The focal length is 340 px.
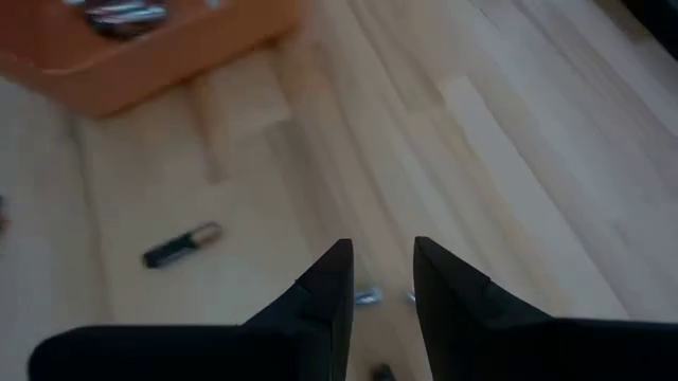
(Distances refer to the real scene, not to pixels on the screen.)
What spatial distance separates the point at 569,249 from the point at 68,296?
0.283 m

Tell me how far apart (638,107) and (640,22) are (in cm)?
7.1

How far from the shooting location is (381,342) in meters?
0.179

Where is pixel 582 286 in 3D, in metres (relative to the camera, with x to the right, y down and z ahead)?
(0.130, 0.051, 0.184)

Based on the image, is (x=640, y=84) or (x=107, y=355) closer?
(x=107, y=355)

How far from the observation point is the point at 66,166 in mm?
220

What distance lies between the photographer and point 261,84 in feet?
0.773

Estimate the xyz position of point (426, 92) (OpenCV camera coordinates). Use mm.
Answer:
(57, -67, 228)

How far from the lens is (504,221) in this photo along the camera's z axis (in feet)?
0.648

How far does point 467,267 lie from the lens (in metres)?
0.081

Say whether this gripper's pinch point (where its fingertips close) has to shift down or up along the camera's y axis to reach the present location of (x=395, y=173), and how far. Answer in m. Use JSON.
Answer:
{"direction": "up", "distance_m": 0.031}

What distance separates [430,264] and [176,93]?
0.221m

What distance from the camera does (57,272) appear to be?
7.76 inches

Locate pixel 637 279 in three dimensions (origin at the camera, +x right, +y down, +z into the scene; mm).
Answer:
(160, 47, 184)

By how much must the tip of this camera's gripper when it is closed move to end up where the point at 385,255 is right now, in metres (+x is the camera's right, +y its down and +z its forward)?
(0.014, 0.017, 0.084)

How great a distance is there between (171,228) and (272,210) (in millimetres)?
61

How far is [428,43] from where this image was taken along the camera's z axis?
0.793 feet

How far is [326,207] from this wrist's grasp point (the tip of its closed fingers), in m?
0.097

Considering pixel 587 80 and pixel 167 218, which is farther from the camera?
pixel 587 80

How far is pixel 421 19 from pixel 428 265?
22.3 cm

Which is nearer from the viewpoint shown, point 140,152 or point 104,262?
point 104,262

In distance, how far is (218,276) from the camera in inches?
7.60

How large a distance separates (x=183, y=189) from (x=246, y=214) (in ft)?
0.143

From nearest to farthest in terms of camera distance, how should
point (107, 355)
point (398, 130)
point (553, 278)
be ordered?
1. point (107, 355)
2. point (553, 278)
3. point (398, 130)

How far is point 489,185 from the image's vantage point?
205mm

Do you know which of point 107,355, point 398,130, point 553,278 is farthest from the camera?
point 398,130

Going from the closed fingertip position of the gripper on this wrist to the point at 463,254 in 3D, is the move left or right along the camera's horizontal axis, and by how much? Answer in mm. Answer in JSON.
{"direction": "right", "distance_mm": 58}
